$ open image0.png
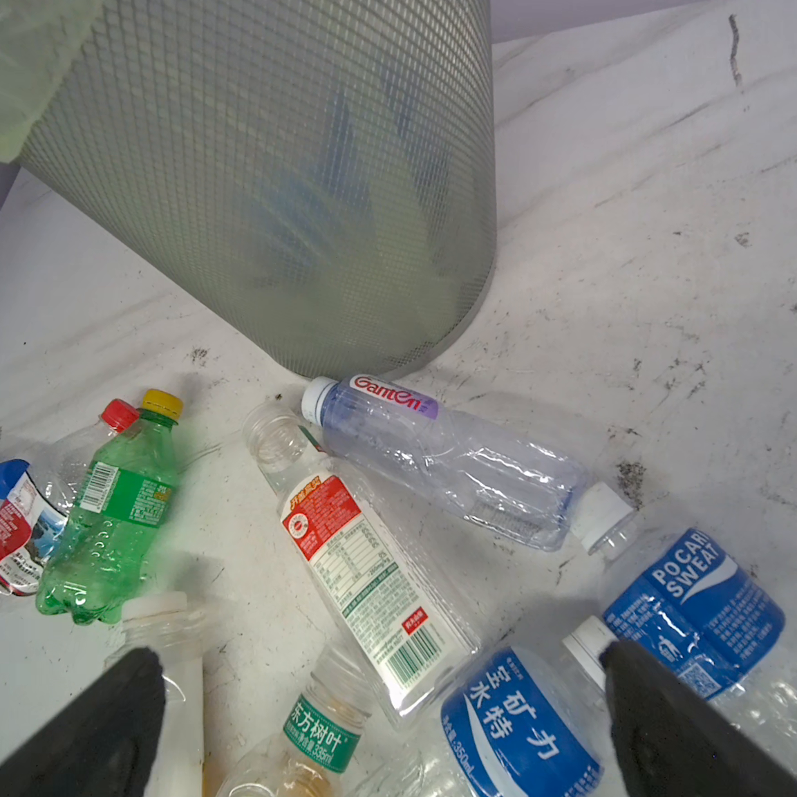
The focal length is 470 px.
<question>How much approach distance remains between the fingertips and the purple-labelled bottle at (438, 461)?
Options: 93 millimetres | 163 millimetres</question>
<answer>163 millimetres</answer>
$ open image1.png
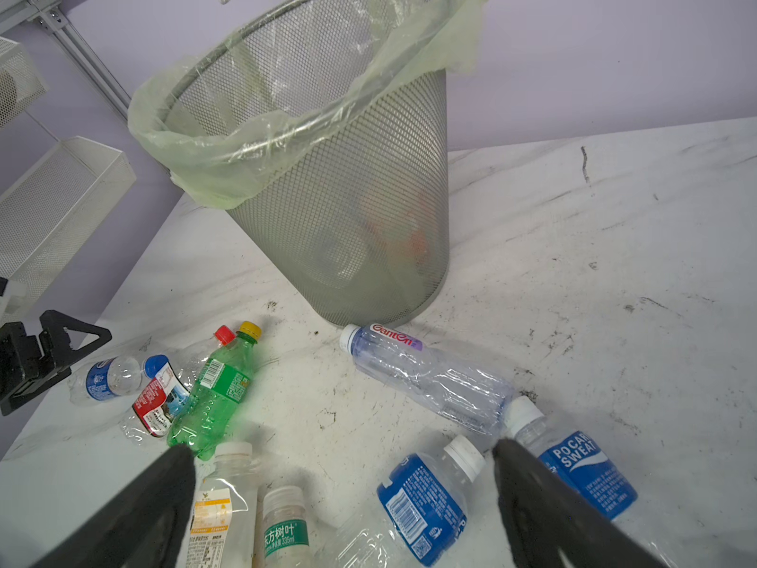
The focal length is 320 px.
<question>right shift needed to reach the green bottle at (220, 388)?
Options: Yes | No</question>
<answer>No</answer>
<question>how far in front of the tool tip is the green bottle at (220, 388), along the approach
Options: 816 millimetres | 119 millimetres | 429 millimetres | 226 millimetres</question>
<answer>226 millimetres</answer>
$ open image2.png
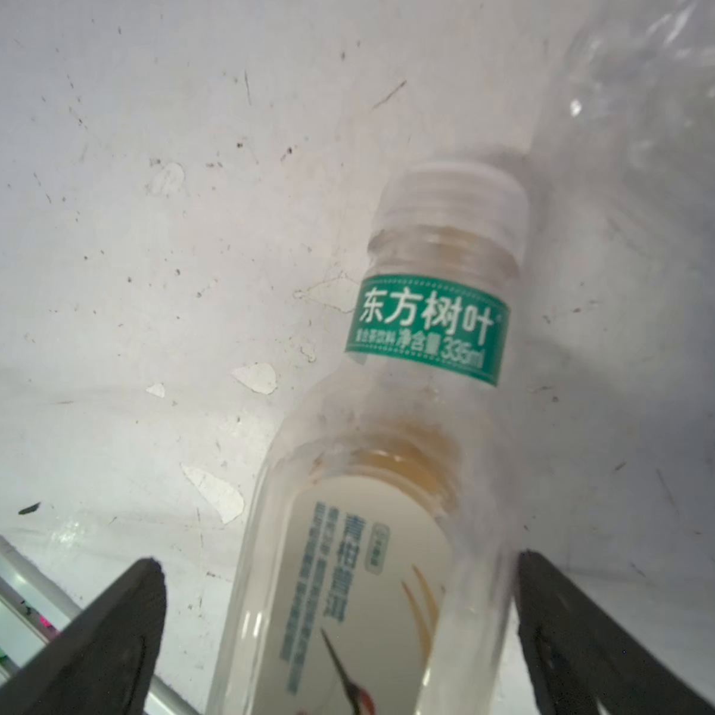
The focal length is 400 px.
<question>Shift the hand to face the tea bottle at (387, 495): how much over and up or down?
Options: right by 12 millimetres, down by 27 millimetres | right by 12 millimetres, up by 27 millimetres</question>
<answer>right by 12 millimetres, up by 27 millimetres</answer>
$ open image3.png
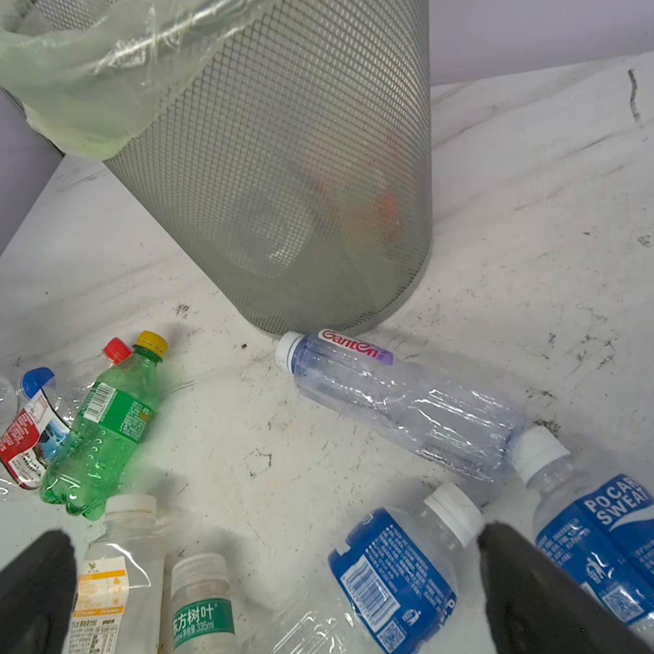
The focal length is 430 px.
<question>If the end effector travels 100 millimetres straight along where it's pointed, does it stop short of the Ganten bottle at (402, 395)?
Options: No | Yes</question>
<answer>Yes</answer>
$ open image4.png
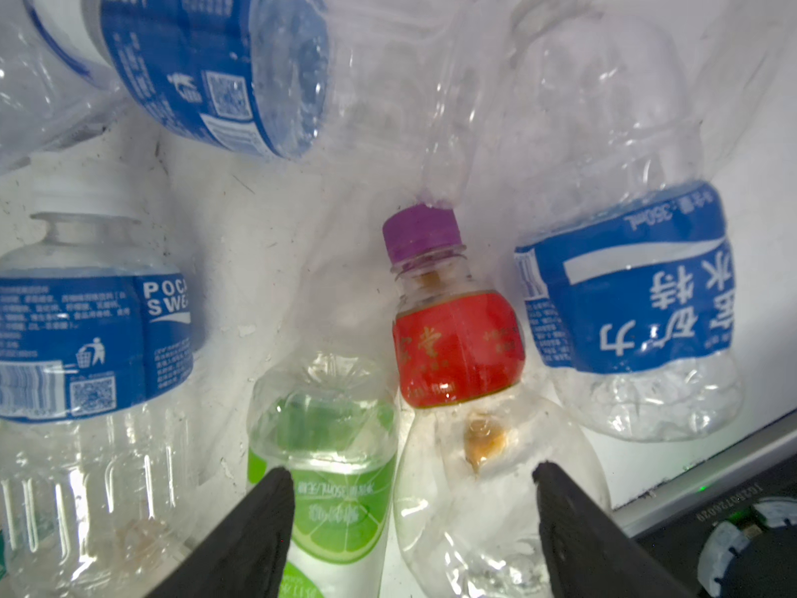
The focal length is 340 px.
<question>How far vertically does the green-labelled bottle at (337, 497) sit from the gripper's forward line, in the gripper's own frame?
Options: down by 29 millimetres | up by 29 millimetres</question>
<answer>down by 29 millimetres</answer>
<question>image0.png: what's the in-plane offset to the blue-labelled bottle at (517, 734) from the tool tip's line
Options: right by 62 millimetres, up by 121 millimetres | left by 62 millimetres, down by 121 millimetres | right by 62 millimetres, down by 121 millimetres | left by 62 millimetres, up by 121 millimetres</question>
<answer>right by 62 millimetres, down by 121 millimetres</answer>
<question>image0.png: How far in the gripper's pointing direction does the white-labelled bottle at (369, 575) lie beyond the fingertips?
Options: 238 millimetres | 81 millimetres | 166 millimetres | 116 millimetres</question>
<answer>116 millimetres</answer>
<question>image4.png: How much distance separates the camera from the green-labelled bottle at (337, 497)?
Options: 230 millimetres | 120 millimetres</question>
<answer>120 millimetres</answer>
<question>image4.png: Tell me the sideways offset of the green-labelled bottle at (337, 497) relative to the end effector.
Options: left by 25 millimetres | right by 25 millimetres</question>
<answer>left by 25 millimetres</answer>
